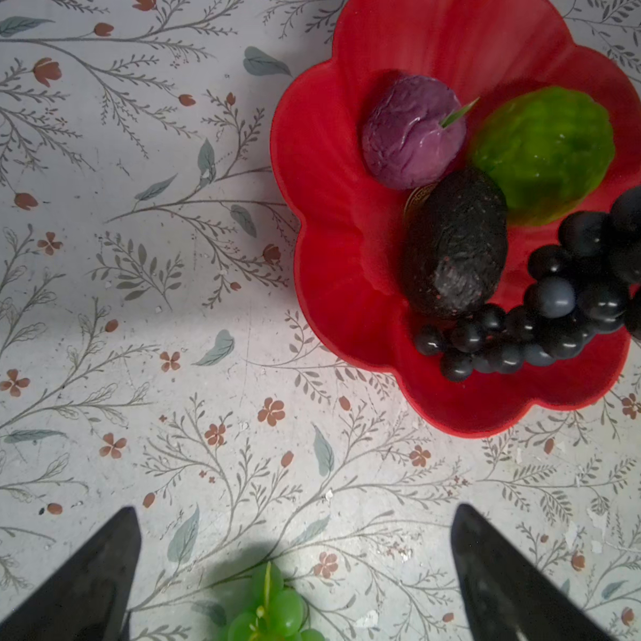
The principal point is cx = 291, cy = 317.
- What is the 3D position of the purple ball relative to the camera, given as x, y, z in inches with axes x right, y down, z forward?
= (2.5, -3.5, 7.9)
